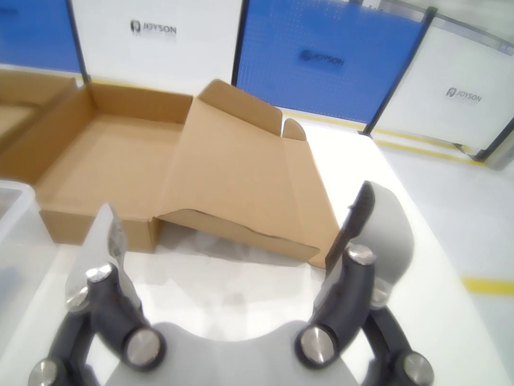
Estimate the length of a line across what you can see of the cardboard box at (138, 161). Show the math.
Actual size ≈ 49.3 cm
Edge pixels: (5, 150), (320, 178)
Size in pixels = √((320 - 5)² + (178 - 150)²) = 316 px
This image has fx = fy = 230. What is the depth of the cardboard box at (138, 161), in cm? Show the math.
Depth = focal length × actual size / size in pixels = 230 × 49.3 / 316 = 35.9 cm
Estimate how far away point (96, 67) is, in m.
2.215
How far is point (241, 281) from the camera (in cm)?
28.0
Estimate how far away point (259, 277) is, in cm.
28.8
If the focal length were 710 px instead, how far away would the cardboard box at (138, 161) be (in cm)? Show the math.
Depth = focal length × actual size / size in pixels = 710 × 49.3 / 316 = 110.8 cm
